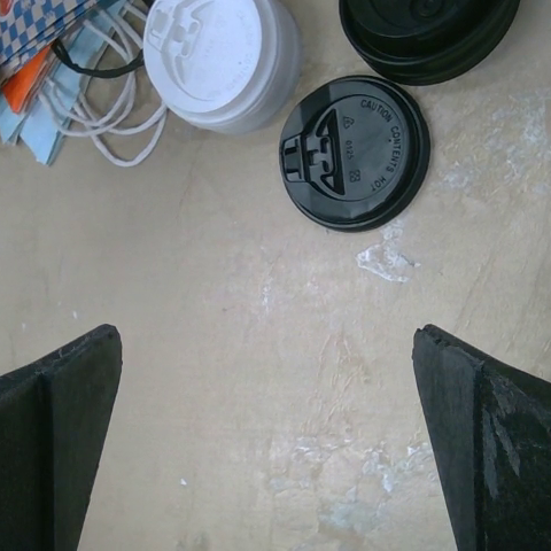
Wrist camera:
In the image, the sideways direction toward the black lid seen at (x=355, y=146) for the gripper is right.
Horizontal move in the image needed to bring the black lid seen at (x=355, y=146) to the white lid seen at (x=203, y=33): left.
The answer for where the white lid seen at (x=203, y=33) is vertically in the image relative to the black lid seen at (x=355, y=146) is up.
